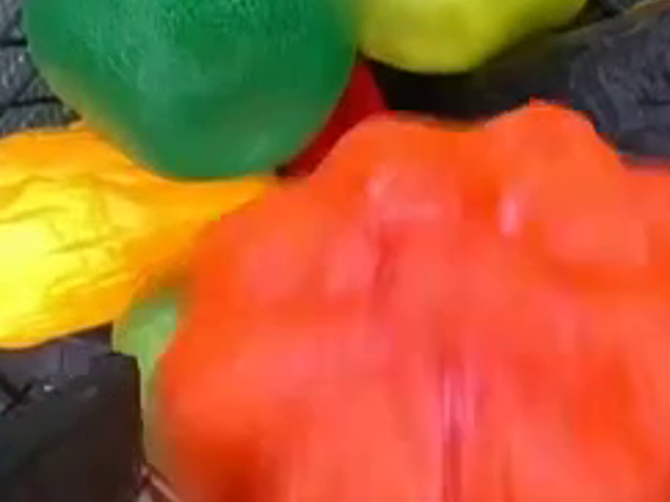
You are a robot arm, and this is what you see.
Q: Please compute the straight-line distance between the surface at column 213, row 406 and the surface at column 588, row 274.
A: About 4.3 centimeters, straight-line.
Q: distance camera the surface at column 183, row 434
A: The surface at column 183, row 434 sits about 9.8 centimeters away.
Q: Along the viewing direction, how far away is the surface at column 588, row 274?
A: The surface at column 588, row 274 sits about 9.9 centimeters away.
